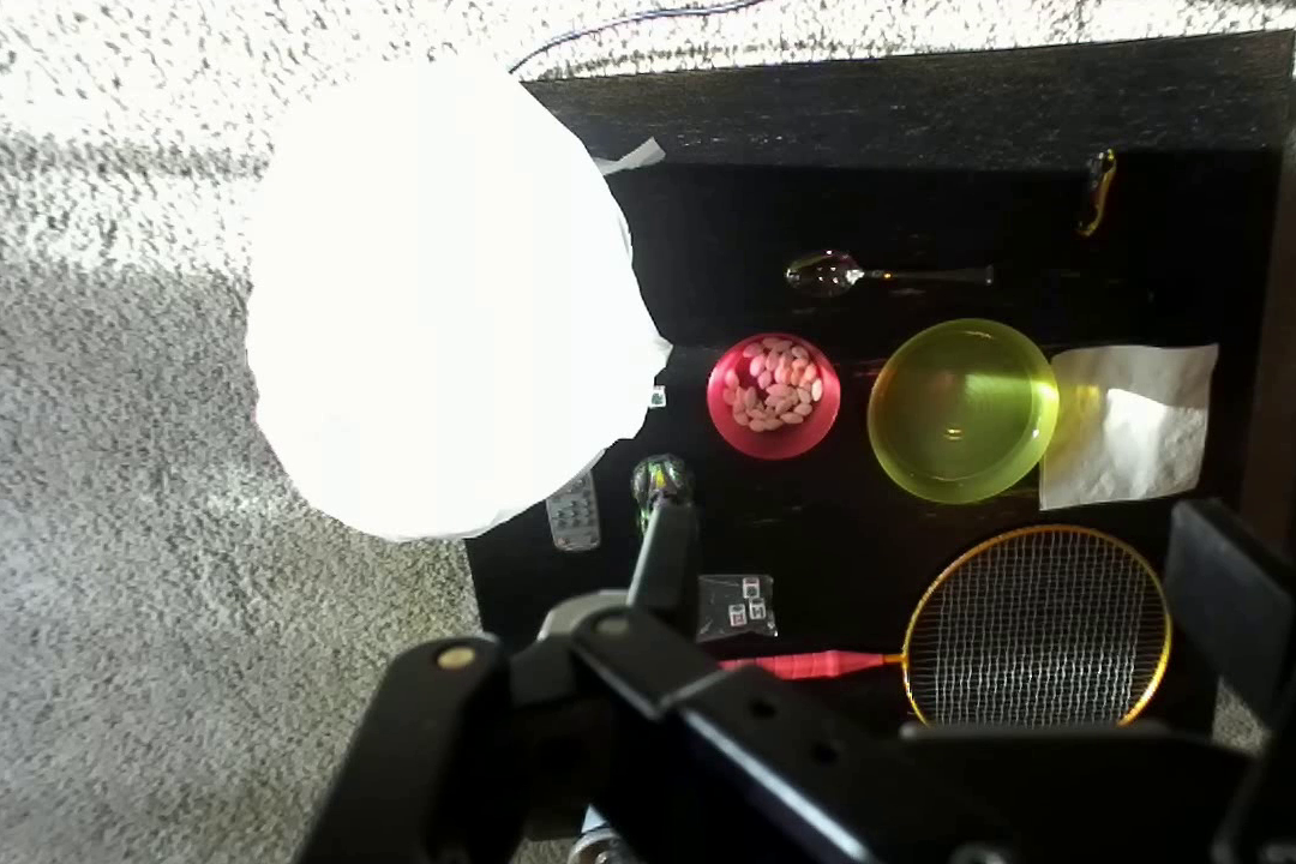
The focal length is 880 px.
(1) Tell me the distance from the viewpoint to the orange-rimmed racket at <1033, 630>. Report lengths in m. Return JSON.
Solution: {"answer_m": 0.948}
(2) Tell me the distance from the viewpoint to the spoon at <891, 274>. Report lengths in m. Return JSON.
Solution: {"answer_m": 0.815}
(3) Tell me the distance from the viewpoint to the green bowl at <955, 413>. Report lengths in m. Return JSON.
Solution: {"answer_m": 0.857}
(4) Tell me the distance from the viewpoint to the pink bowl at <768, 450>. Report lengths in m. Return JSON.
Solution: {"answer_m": 0.844}
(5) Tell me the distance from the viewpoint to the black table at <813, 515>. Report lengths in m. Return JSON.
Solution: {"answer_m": 0.892}
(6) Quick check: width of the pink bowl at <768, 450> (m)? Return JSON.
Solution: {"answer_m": 0.127}
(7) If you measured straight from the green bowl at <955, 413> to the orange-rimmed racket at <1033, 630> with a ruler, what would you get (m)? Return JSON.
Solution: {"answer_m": 0.269}
